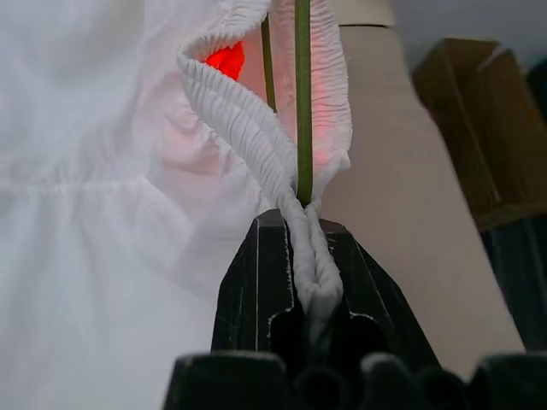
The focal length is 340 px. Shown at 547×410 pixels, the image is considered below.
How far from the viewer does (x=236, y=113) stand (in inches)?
3.97

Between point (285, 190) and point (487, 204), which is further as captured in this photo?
point (487, 204)

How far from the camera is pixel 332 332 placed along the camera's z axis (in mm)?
62

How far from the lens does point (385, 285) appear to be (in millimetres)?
65

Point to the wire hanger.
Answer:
(303, 102)

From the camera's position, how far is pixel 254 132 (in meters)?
0.098

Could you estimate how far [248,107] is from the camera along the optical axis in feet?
0.327

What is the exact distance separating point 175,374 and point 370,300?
0.114ft

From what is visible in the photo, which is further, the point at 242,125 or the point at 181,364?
the point at 242,125

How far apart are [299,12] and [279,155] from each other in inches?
1.33

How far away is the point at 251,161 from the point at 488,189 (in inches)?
35.97

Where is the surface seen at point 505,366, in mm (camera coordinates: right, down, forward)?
(34, 23, 48)

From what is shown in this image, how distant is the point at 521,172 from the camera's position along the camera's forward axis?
0.828 meters

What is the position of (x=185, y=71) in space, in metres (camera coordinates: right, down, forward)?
(-0.025, -0.040, 0.101)

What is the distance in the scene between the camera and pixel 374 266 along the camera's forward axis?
2.68 inches

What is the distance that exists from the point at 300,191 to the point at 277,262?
0.024 metres

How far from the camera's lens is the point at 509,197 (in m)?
0.837
